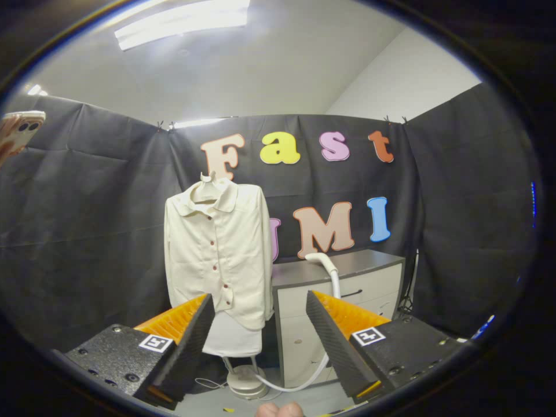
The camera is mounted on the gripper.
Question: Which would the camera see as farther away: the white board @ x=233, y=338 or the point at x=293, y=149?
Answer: My answer is the point at x=293, y=149.

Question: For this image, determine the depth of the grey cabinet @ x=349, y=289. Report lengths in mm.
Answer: The depth is 576 millimetres.

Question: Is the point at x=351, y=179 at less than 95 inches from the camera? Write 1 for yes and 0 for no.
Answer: 1

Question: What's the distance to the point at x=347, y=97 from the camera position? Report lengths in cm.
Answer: That's 186.6 centimetres.

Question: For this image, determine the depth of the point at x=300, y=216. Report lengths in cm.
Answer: Close to 101.8 centimetres.

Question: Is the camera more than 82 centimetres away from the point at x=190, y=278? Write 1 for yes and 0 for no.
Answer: 0

